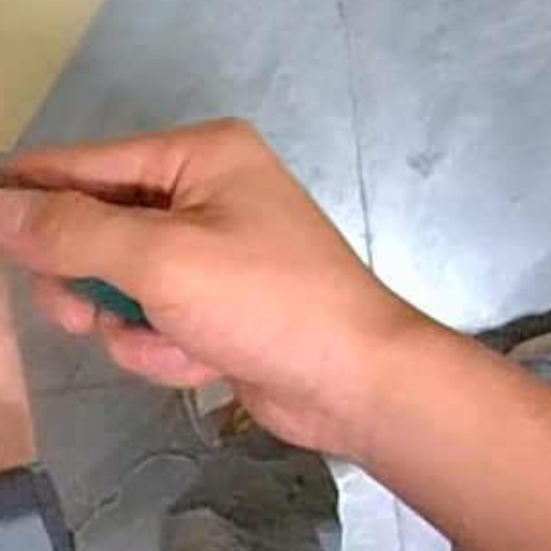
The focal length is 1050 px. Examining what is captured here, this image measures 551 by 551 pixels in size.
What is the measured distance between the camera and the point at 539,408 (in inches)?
10.57

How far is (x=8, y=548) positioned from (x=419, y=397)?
11.8 cm

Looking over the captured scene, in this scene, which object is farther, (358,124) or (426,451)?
(358,124)

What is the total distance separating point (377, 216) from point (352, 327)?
0.949 meters

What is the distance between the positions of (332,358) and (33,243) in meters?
0.087

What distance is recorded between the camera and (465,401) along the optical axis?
10.67 inches

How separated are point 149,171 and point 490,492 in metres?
0.128

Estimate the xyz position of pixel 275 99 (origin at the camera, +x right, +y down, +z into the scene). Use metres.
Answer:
(0.000, -0.201, 1.188)

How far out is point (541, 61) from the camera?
1203mm

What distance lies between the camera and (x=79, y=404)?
3.995ft

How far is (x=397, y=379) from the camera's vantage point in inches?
10.79

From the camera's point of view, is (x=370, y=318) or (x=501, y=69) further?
(x=501, y=69)

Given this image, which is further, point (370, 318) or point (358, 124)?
point (358, 124)

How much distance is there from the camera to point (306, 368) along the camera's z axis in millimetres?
278

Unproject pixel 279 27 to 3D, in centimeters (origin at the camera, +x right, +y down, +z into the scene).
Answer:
(0.4, -28.2, 117.9)

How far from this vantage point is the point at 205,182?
0.960 ft

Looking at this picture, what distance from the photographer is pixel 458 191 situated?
4.001 ft

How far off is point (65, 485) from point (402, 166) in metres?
0.531

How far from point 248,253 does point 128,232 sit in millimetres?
33

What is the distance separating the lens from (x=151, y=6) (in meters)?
1.155

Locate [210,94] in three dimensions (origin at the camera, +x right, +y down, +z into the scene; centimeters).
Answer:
(-7.3, -20.6, 117.8)
